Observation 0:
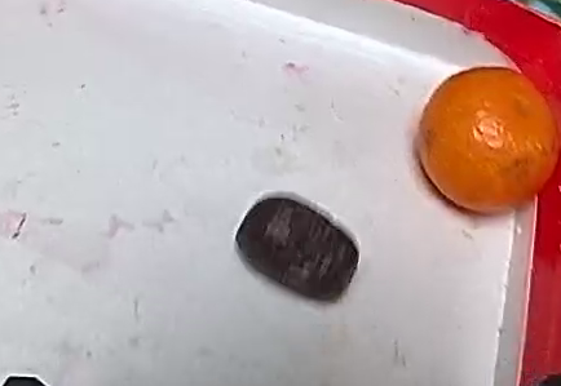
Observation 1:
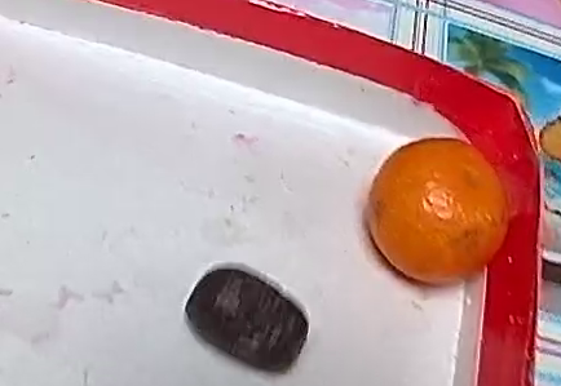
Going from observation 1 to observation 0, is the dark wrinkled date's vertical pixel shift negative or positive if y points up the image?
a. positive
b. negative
a.
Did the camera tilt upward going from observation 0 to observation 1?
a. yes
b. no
a.
